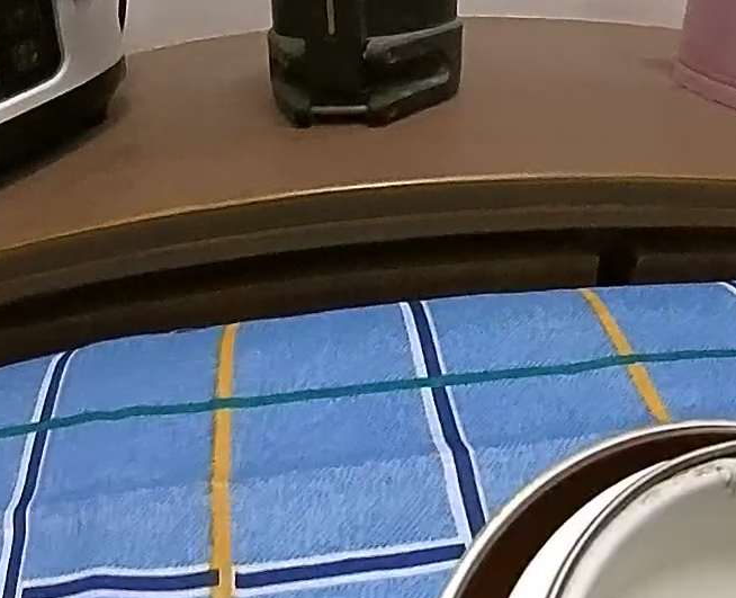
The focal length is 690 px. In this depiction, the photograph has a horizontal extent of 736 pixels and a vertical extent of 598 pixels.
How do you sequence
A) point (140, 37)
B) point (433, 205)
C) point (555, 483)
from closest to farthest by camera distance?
point (555, 483) < point (433, 205) < point (140, 37)

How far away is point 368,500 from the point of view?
21.6 cm

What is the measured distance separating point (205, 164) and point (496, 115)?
15.9cm

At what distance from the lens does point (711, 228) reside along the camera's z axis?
0.33 metres

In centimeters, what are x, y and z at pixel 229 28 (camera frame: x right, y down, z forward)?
(-14.0, -26.3, 62.7)

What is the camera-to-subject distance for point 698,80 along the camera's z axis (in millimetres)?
432

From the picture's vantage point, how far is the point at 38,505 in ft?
0.73

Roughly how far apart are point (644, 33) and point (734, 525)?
617 mm

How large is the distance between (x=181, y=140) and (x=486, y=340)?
21.5 centimetres

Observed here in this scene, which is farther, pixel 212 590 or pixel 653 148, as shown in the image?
pixel 653 148

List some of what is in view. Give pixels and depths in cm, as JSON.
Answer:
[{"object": "blue plaid cloth", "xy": [133, 596], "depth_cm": 19.0}]

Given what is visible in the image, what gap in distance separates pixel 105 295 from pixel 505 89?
0.26m

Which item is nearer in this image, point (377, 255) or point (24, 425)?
point (24, 425)

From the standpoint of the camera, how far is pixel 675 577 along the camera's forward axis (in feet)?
0.35

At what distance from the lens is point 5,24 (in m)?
0.33

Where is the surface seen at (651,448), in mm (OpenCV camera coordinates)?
(50, 26, 114)

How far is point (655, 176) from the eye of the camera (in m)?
0.31

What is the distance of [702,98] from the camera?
42.8cm
